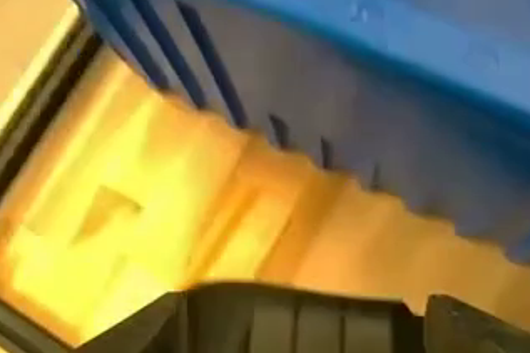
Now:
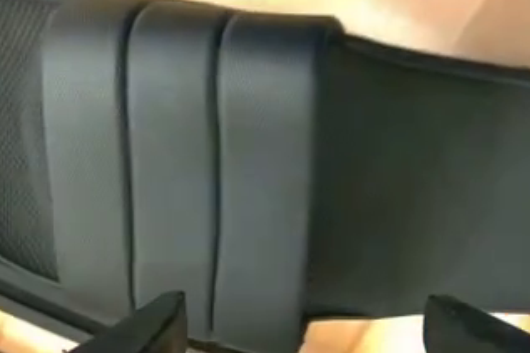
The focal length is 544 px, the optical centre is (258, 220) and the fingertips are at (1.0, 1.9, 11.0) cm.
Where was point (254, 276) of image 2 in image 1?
out of view
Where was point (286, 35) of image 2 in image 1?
[378, 311]
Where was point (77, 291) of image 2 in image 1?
out of view
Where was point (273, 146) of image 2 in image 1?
out of view
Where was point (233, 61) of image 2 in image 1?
[352, 321]
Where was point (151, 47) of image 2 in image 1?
[311, 314]
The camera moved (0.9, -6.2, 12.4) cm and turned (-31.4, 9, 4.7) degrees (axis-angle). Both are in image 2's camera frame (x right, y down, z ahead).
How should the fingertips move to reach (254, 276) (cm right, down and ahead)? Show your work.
Match in image 1: out of view, so can't triangulate
Depth by eye ≈ 16.8 cm
Right of the camera = (x − centre x) × depth ÷ focal length = (254 − 258) × 16.8 ÷ 544 = -0.1 cm
Down from the camera = (y − centre y) × depth ÷ focal length = (276 − 220) × 16.8 ÷ 544 = 1.7 cm
From the fingertips = (right, down, depth) − fingertips = (-0.1, 1.7, 16.8) − (1.0, 1.9, 11.0) = (-1.1, -0.2, 5.8) cm
Would closing now pinch that exact spot? no
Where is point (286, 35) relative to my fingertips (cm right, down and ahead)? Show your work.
Match in image 1: (378, 311)
Lens distortion: small
Without the rotation = (378, 311) rotated by (31.4, -9, -4.7) degrees = (288, -5)
Shift in y = -5 − 35 = -40 px
Pixels from centre = -5 − 220 = -225 px
Depth = (focal length × move down − pixels from centre × move ahead) ÷ shift = (544 × (-6.2) − (-225) × 12.4) ÷ (-40) = (-3372.8 − (-2790)) ÷ (-40) = -582.8 ÷ (-40) = 14.6 cm
Right of the camera = (x − centre x) × depth ÷ focal length = (286 − 258) × 14.6 ÷ 544 = 0.8 cm
Down from the camera = (y − centre y) × depth ÷ focal length = (35 − 220) × 14.6 ÷ 544 = -5.0 cm
From the fingertips = (right, down, depth) − fingertips = (0.8, -5.0, 14.6) − (1.0, 1.9, 11.0) = (-0.2, -6.9, 3.6) cm
Would closing now pinch that exact spot? no
